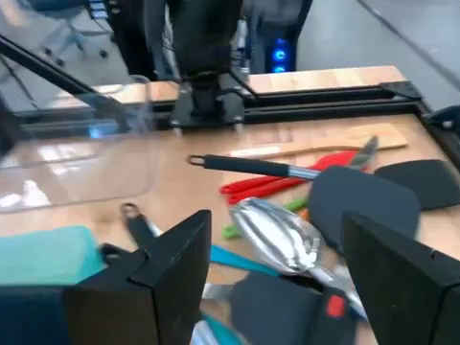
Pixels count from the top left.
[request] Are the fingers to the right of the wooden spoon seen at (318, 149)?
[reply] No.
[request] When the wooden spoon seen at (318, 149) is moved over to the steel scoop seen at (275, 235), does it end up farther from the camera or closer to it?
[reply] Closer.
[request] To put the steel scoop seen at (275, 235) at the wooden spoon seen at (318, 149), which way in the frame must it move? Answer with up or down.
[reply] Up.
